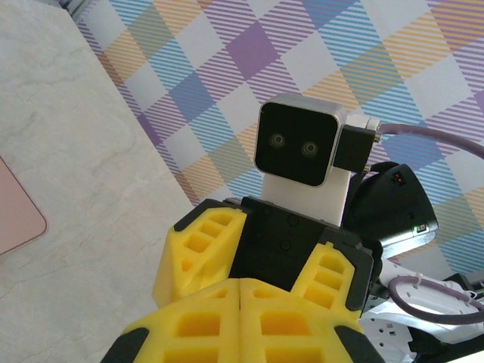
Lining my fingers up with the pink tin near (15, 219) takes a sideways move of 22 centimetres left.
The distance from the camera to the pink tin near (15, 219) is 29 centimetres.
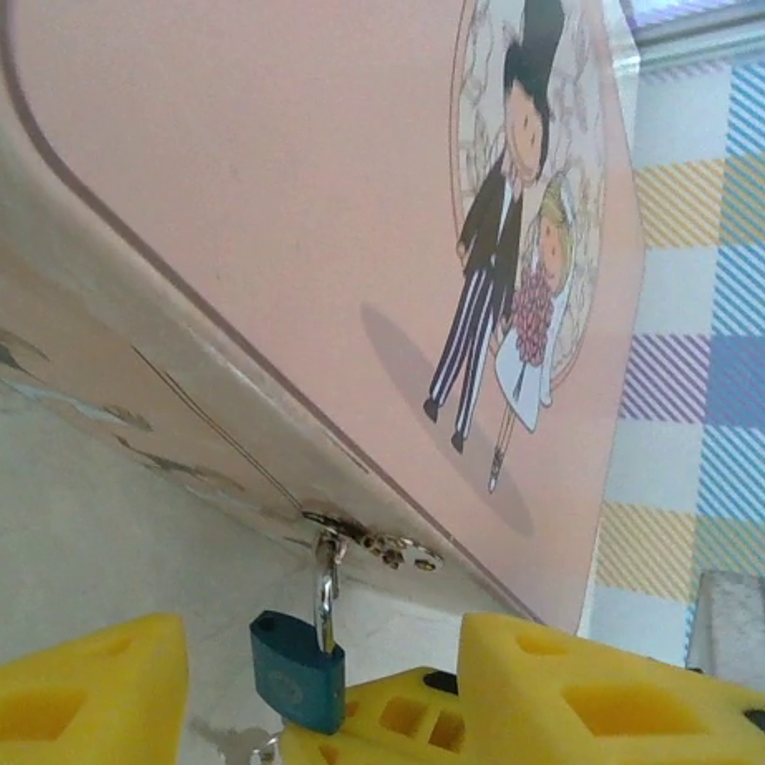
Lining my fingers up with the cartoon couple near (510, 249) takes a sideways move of 4 centimetres right.
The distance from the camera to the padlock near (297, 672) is 15 centimetres.
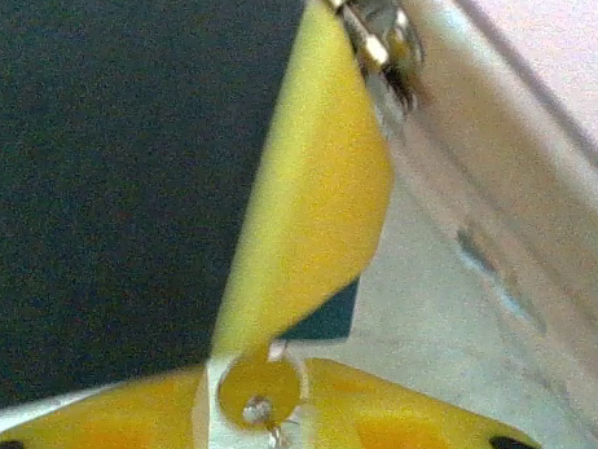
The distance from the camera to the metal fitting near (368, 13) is 6 centimetres.
